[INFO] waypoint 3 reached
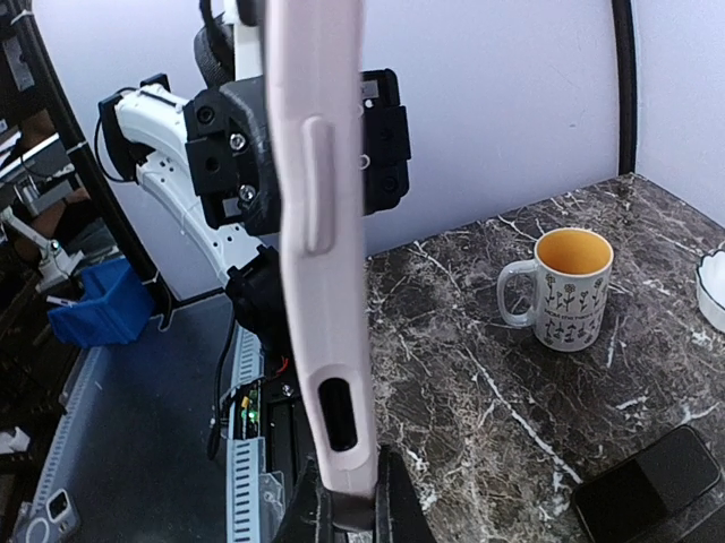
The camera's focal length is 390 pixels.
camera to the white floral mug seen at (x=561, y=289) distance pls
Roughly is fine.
348 millimeters
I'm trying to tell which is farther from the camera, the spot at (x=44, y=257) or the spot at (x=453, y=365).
the spot at (x=44, y=257)
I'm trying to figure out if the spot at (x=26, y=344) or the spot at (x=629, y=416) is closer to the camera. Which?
the spot at (x=629, y=416)
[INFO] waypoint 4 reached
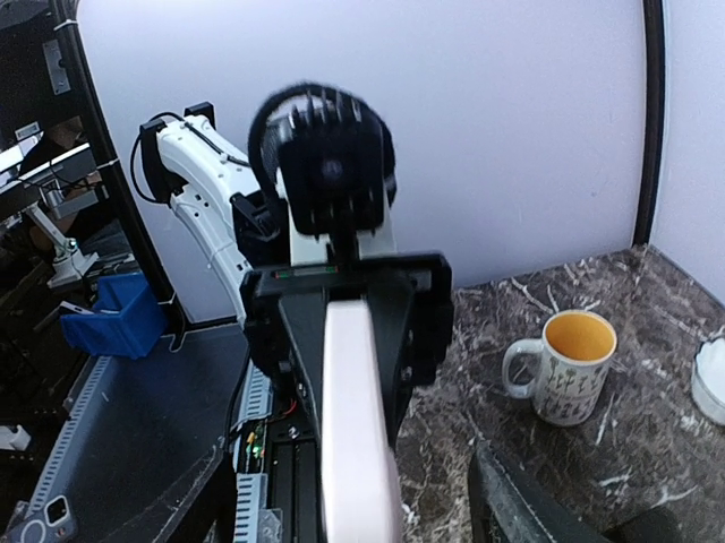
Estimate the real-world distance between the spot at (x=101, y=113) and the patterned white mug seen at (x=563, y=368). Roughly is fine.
744 millimeters
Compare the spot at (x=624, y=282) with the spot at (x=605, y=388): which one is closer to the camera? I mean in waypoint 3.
the spot at (x=605, y=388)
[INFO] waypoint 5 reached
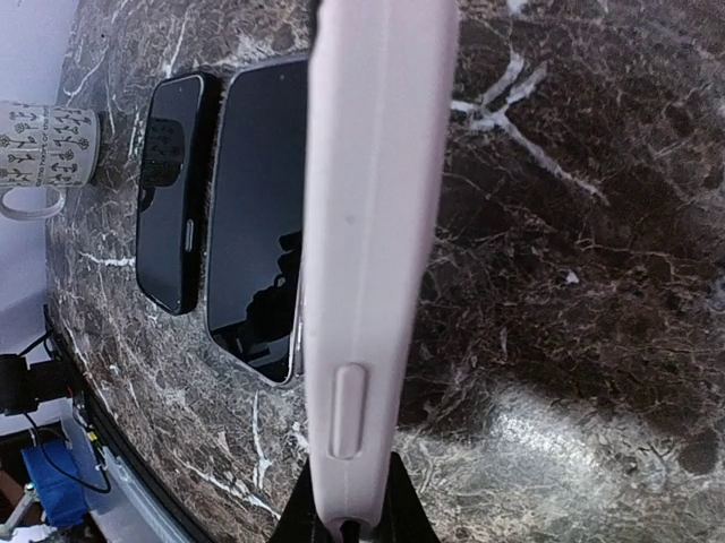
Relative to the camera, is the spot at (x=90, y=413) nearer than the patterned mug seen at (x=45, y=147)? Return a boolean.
false
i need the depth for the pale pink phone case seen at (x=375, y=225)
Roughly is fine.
38 millimeters
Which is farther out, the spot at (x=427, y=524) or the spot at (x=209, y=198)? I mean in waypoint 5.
the spot at (x=209, y=198)
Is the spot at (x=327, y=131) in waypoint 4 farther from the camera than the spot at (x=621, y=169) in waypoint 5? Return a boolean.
true
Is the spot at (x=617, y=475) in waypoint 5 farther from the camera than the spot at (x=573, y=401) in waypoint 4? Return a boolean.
false
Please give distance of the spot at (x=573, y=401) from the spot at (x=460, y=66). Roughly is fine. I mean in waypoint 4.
507 millimeters
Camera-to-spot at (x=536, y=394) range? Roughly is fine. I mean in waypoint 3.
373 millimeters
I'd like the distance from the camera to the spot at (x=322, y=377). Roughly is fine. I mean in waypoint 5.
46 millimeters
